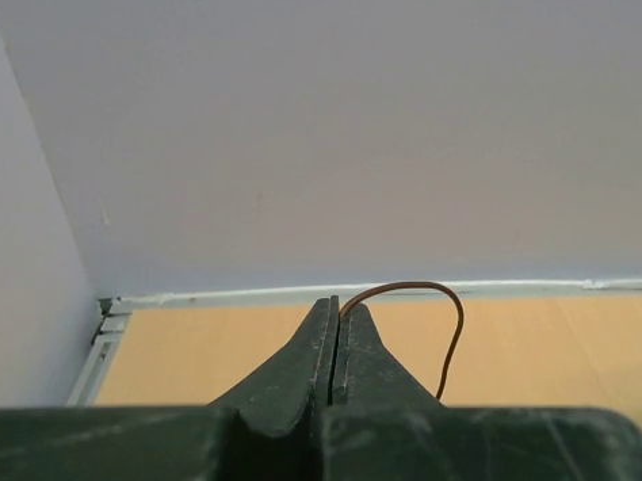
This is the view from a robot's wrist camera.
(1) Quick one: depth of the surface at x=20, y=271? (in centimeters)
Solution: 51.5 cm.
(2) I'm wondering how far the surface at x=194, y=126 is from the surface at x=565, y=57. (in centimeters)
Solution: 37.7 cm.
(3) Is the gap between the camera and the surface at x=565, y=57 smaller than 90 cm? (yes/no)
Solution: Yes.
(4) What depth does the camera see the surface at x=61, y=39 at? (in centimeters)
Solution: 50.4 cm.
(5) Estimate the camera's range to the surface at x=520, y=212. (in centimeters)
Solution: 60.6 cm.
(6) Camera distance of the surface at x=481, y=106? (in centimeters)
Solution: 53.7 cm.
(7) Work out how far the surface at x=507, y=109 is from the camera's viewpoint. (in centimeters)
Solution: 53.7 cm.
